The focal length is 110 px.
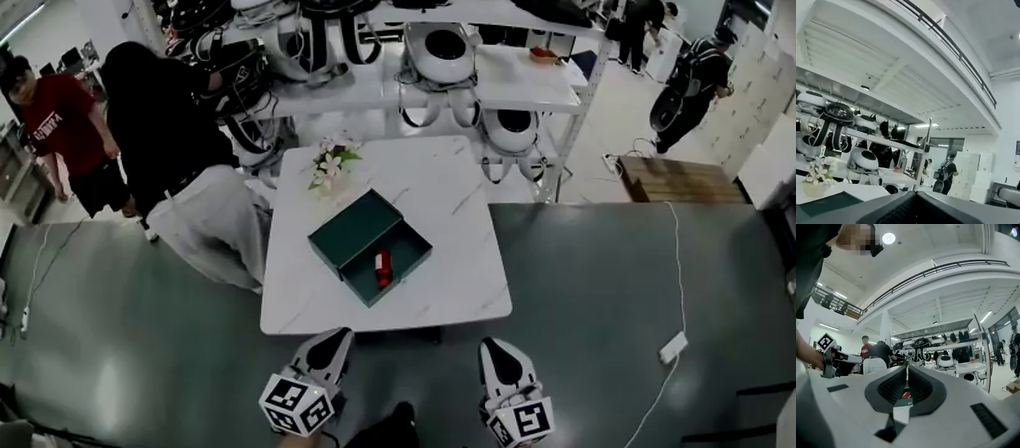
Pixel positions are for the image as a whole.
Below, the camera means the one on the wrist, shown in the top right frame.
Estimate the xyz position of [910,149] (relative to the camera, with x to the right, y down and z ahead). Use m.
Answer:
(0.029, 0.449, 1.323)

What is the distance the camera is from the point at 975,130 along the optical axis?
387.6 cm

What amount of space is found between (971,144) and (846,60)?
4589 millimetres

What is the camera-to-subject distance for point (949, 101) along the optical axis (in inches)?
112.34

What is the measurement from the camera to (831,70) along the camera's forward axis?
2697mm

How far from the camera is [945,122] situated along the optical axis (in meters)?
4.405

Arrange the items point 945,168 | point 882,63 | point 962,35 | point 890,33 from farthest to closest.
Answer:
point 962,35, point 945,168, point 882,63, point 890,33

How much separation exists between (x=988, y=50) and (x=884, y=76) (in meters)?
3.675

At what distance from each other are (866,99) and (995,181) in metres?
4.050

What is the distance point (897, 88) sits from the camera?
3007mm

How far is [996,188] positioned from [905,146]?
11.313ft

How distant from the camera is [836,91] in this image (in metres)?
1.307

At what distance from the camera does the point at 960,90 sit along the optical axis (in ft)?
6.388

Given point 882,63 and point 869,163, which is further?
point 882,63

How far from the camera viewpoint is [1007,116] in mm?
3183

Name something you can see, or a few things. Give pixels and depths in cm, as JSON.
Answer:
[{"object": "box", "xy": [827, 206], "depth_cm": 28.0}]

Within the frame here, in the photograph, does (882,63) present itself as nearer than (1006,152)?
Yes

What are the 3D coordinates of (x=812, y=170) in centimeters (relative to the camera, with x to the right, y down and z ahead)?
(-44.9, 24.2, 39.8)
